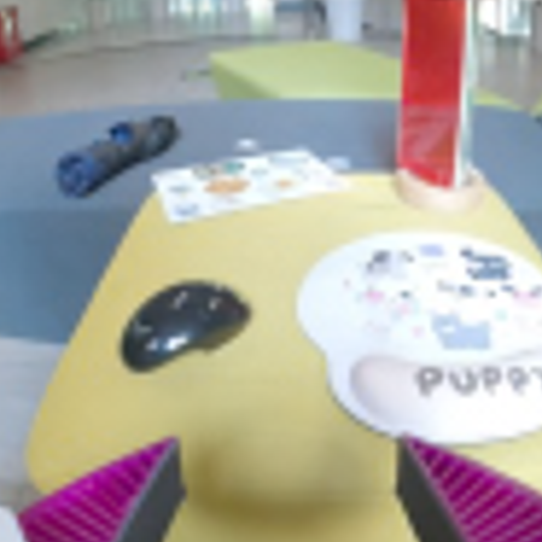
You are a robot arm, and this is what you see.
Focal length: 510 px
> In this image, is the red cylinder at (x=434, y=84) over 1000 millimeters away from the camera? Reply YES or NO.
NO
> Estimate depth: the blue table at (x=49, y=201). A rough figure will do. Answer in a sentence.
From the lens, the blue table at (x=49, y=201) is about 718 millimeters away.
> Where along the depth axis is the white round mouse mat at (x=440, y=329), counting from the camera? A rough figure will do. Answer in a sentence.
The estimated depth of the white round mouse mat at (x=440, y=329) from the camera is 357 millimeters.
> Estimate the camera's range to the yellow table at (x=241, y=410). A rough figure will do. Tell me briefly.
The yellow table at (x=241, y=410) sits 315 millimeters from the camera.
> Find the distance between the black computer mouse at (x=183, y=329) and the camera. A rough figure will do. Answer in a sentence.
The distance from the camera to the black computer mouse at (x=183, y=329) is 353 millimeters.
